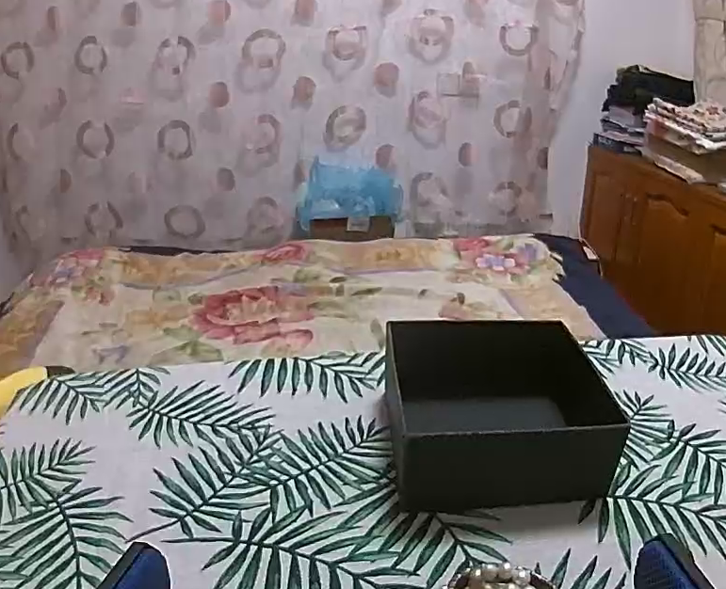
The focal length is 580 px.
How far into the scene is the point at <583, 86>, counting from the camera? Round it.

216 centimetres.

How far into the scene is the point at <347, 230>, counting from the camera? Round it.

207 centimetres.

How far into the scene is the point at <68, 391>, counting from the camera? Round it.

42 centimetres.

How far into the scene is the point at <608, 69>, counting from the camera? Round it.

212 centimetres.

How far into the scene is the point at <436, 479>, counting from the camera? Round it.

30 centimetres.

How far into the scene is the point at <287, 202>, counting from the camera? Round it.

221 centimetres.

